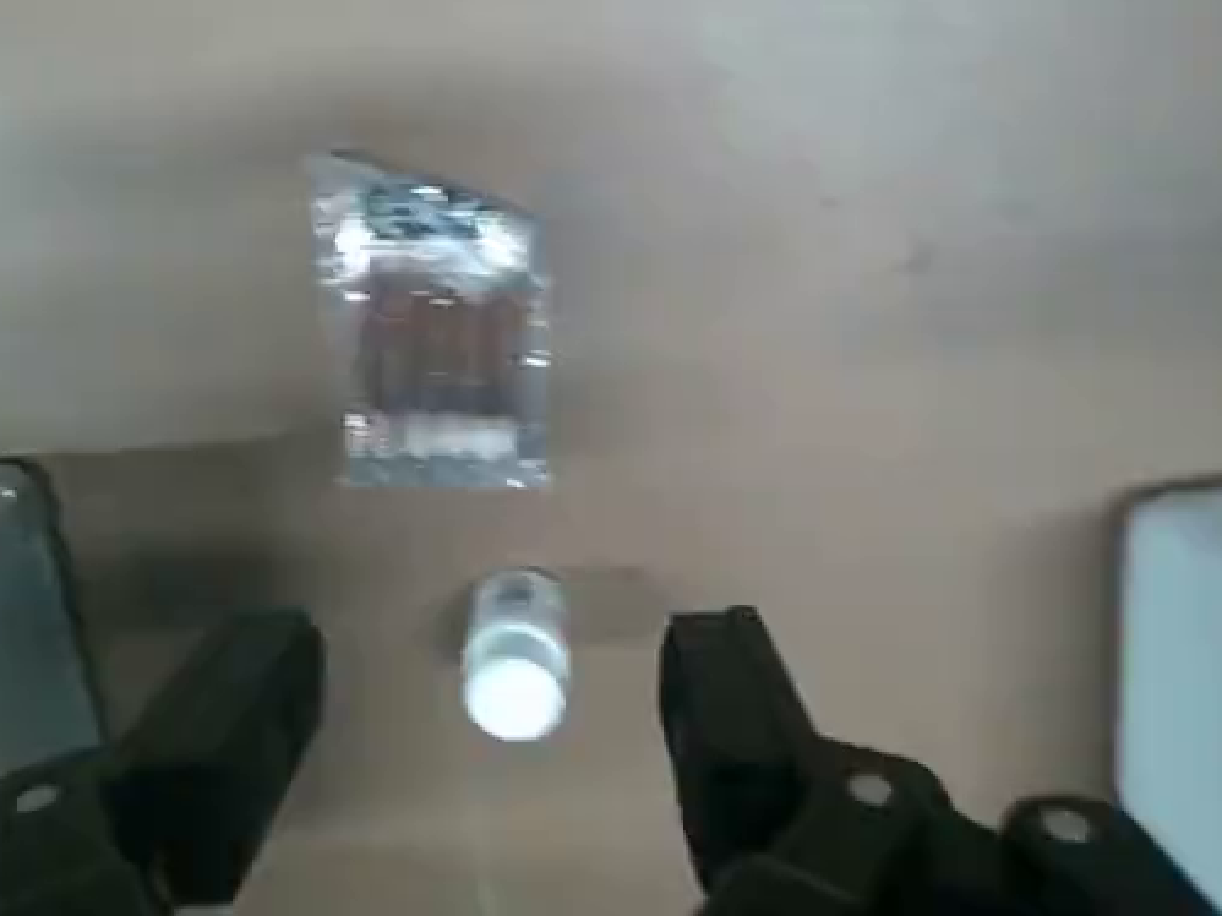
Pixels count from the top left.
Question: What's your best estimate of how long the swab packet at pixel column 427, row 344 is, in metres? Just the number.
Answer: 0.110

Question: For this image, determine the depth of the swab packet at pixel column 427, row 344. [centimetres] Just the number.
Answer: 32.9

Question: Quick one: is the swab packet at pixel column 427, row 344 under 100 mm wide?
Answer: Yes.

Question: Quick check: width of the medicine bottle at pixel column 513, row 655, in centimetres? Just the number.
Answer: 3.6

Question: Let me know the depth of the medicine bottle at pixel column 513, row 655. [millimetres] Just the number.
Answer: 299

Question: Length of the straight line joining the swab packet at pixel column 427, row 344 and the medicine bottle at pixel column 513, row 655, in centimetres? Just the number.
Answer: 10.7

